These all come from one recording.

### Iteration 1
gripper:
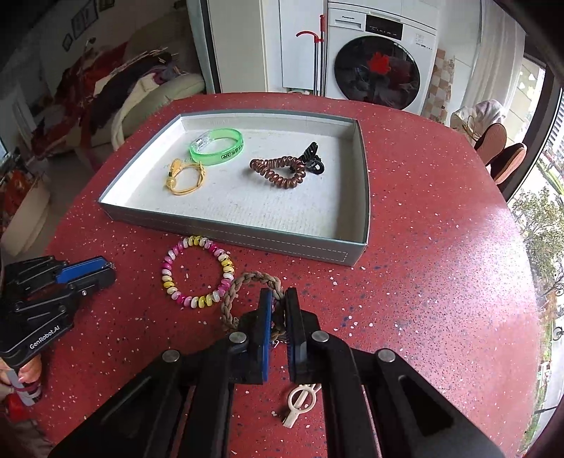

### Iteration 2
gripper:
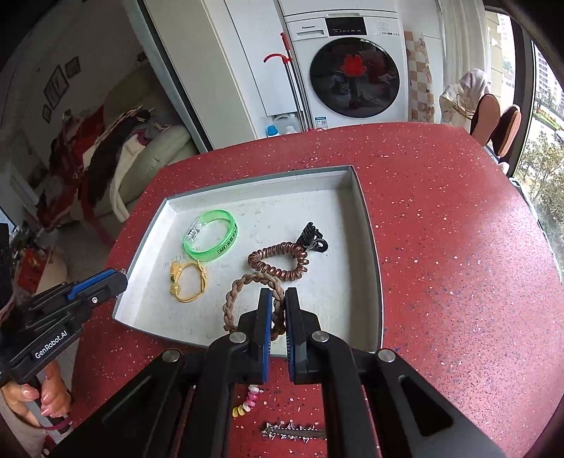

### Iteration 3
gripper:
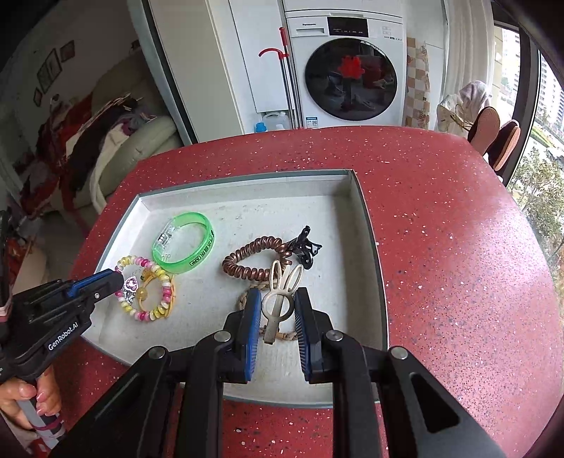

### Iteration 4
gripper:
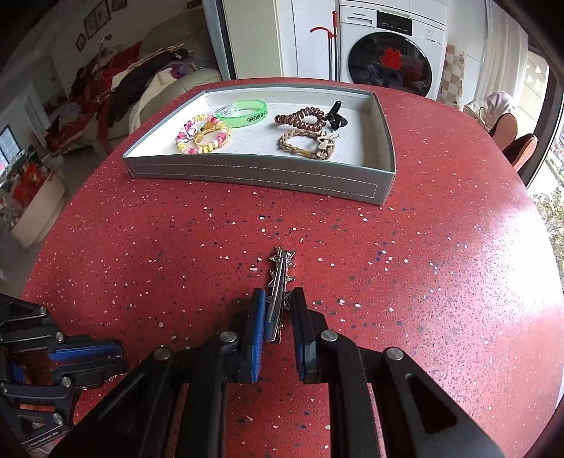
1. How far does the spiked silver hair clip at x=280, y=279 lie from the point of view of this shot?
135mm.
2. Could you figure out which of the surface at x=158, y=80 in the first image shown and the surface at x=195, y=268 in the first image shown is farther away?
The surface at x=158, y=80 in the first image shown.
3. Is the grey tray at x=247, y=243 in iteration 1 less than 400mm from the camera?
Yes.
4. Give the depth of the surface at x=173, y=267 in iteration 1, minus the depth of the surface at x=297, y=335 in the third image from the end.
109mm.
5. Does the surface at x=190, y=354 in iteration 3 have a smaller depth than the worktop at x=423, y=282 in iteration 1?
Yes.
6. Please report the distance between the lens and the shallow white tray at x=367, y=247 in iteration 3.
168mm.
